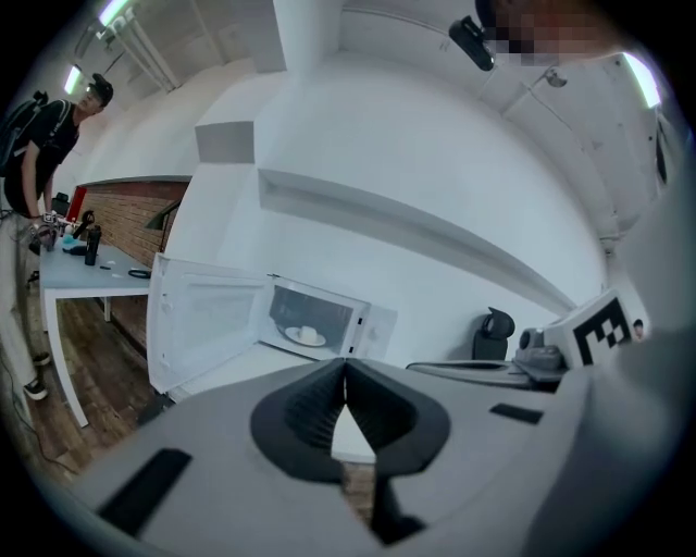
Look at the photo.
distance to pixel <231, 150> minus distance to pixel <251, 272> ... 20.5cm
distance to pixel <367, 218> minus distance to the plate at <293, 333> ... 26.3cm
pixel <340, 192> z-depth ... 74.0cm
measured depth of pixel <349, 267> ... 81.8cm
